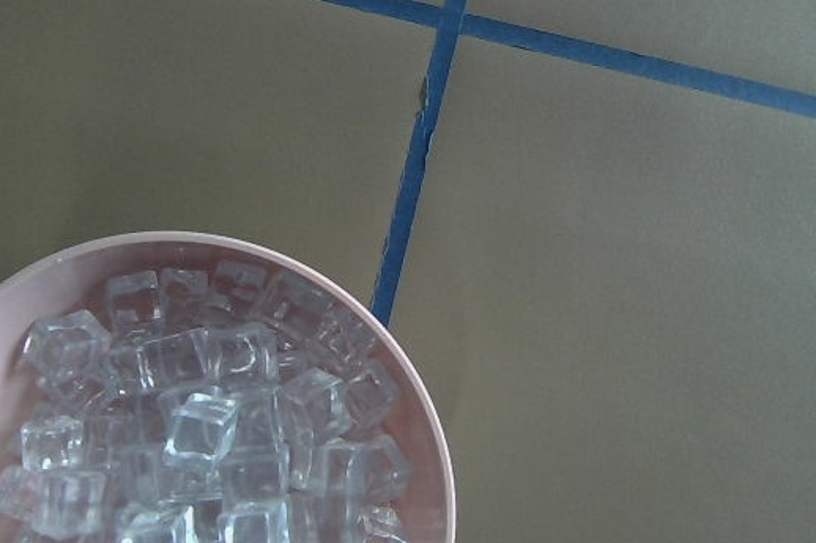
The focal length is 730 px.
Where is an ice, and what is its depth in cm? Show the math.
Location: (254, 528)
Edge pixels: (223, 541), (287, 534)
Apparent size = √((287 − 223)² + (541 − 534)²) = 64 px
Real size ≈ 2.7 cm
Depth = focal length × real size ÷ apparent size = 730 × 2.7 ÷ 64 = 30.8 cm
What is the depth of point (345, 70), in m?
0.347
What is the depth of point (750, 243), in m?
0.351
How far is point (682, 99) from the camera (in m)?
0.347
